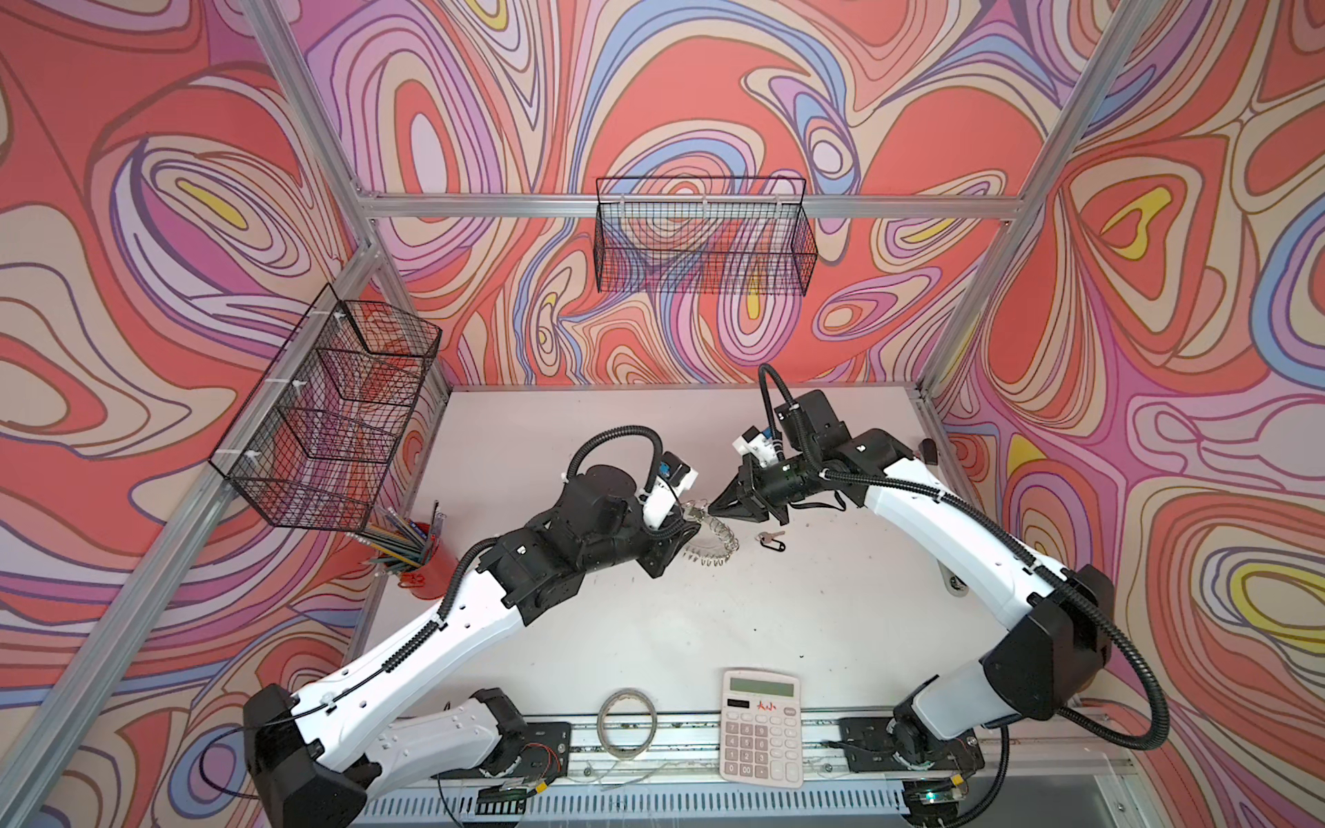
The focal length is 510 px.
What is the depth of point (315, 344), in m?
0.762
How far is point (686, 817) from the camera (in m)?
0.696
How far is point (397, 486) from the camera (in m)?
1.071
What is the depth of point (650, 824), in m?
0.690
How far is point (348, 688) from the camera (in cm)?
41.0
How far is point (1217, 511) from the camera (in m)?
0.619
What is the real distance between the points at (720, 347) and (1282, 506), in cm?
90.2
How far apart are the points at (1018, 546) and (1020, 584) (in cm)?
4.2
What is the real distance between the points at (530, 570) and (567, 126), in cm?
75.1
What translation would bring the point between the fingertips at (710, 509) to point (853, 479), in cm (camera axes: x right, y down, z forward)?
14.4, -6.0, -18.3
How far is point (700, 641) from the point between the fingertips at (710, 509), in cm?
25.7
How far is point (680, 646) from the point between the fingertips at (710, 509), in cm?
26.9
